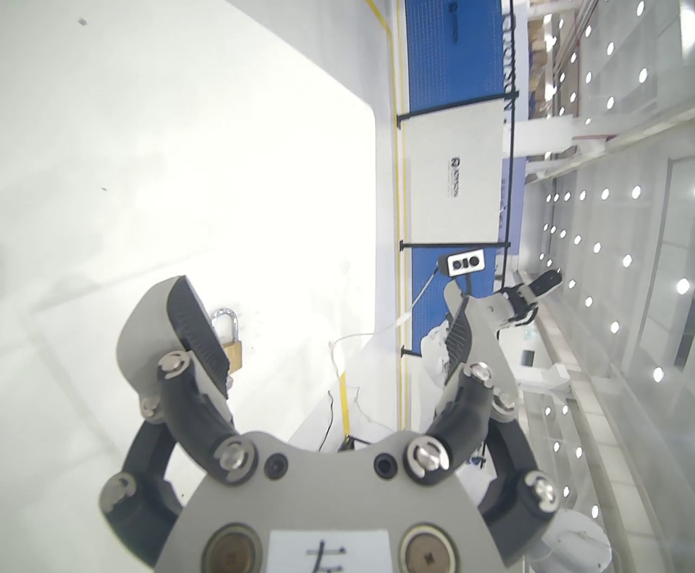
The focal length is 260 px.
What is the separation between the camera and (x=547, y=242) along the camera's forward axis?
584.7 cm

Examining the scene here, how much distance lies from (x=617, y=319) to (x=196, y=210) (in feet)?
21.104

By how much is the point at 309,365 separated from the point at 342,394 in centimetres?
195.2

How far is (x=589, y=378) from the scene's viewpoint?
188.12 inches

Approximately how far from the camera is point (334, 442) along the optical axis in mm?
2202

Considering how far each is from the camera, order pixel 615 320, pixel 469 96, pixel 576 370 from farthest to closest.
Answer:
pixel 576 370, pixel 615 320, pixel 469 96

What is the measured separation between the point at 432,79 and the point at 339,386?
3.029 meters

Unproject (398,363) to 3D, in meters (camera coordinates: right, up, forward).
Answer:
(0.727, -1.108, 3.751)

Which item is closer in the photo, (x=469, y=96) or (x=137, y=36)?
(x=137, y=36)

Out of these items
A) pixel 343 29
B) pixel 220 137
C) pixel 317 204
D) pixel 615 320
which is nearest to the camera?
pixel 220 137

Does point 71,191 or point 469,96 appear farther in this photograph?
point 469,96

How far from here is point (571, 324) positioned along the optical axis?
5.453 metres

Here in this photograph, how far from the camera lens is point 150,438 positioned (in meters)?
0.071

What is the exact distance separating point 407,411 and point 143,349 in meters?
4.535

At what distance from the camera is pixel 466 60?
7.547 ft

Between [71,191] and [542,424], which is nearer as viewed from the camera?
[71,191]

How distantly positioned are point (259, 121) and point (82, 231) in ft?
0.738

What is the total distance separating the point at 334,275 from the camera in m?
0.519

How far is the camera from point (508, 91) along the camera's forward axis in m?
2.264

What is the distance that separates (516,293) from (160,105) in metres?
0.446

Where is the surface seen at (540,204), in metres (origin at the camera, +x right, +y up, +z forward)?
(4.239, 1.794, 5.693)

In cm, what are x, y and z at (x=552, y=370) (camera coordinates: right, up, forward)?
(385.2, -158.7, 484.8)

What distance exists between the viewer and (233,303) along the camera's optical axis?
0.298m
